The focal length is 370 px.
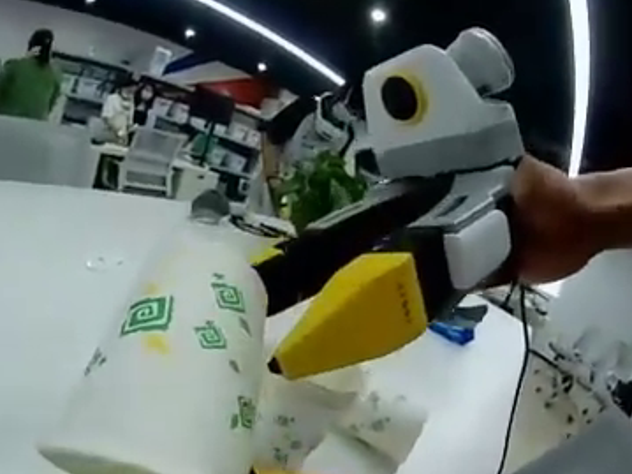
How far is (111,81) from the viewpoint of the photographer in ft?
14.844

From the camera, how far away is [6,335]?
25.9 cm

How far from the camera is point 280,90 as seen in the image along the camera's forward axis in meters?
6.685

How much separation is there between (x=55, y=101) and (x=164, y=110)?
3.593m

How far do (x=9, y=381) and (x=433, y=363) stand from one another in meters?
0.665

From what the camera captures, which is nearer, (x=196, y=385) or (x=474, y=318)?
(x=196, y=385)

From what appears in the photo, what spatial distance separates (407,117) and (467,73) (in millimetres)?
42

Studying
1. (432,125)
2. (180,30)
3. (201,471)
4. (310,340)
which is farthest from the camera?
(180,30)

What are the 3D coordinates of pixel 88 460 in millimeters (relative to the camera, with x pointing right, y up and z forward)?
(-51, -51, 63)

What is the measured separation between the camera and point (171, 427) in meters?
0.072

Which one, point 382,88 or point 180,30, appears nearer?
point 382,88

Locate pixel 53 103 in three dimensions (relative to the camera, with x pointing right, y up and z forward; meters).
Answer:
(-1.624, 0.961, 1.880)

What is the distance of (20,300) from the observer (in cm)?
32.3

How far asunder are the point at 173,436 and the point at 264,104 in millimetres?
6720

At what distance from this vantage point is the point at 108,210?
831 millimetres

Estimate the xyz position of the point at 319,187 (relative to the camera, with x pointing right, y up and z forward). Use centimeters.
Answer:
(1.1, 12.1, 91.1)

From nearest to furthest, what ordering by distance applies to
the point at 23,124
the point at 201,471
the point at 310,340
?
1. the point at 201,471
2. the point at 310,340
3. the point at 23,124

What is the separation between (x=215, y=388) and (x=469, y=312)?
2.825 ft

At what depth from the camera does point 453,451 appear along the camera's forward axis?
38.7 cm

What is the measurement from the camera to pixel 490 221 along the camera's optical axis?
0.130 meters

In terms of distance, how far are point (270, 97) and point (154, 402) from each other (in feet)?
23.094

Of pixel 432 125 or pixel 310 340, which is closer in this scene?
pixel 310 340

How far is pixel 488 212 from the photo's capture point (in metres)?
0.132
